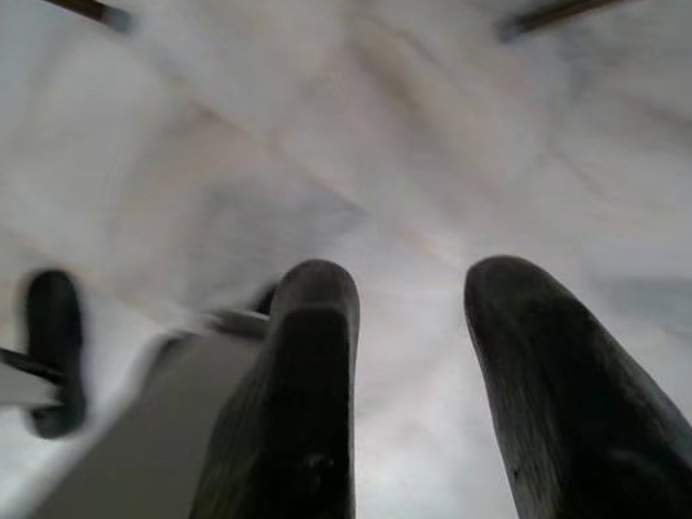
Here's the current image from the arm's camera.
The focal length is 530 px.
The image puts the point at (53, 344) at a depth of 59.0cm.
By my estimate, the point at (277, 254) is 62.9cm from the camera.
The actual distance between the point at (440, 489) and the point at (682, 324) is close to 36.3cm.
